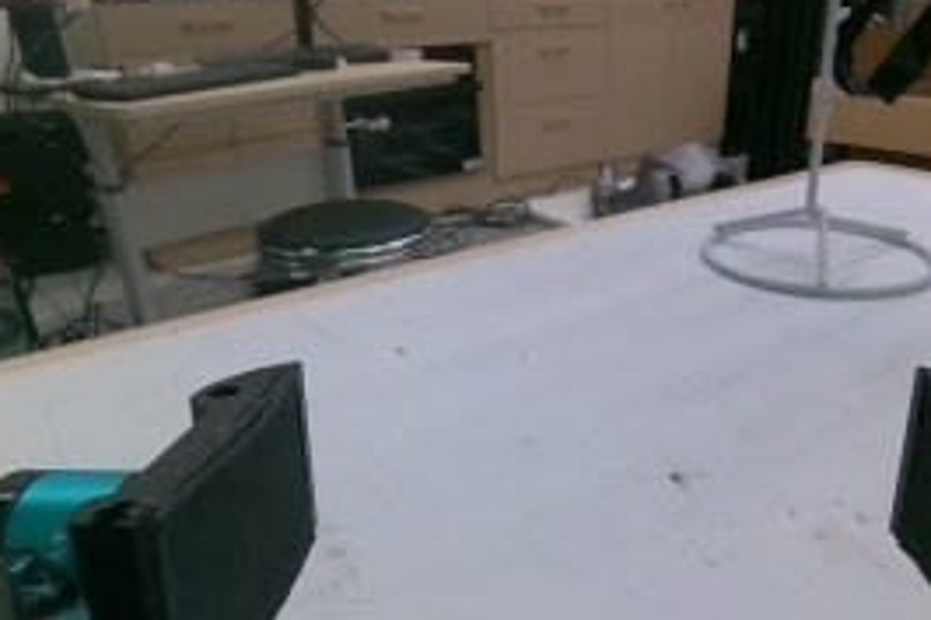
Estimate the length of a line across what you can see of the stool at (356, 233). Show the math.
Physical span ≈ 29.5 cm
Opposite edges: (260, 256), (427, 217)
Span in the image = sqrt((427 - 260)^2 + (256 - 217)^2) = 171 px
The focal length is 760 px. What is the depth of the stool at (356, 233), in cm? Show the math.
Depth = focal length * physical span / span in the image = 760 * 29.5 / 171 = 131.1 cm
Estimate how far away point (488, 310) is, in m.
0.40
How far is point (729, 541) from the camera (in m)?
0.23
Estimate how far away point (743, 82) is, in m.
3.53
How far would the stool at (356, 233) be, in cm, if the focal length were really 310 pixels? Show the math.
Depth = focal length * physical span / span in the image = 310 * 29.5 / 171 = 53.5 cm
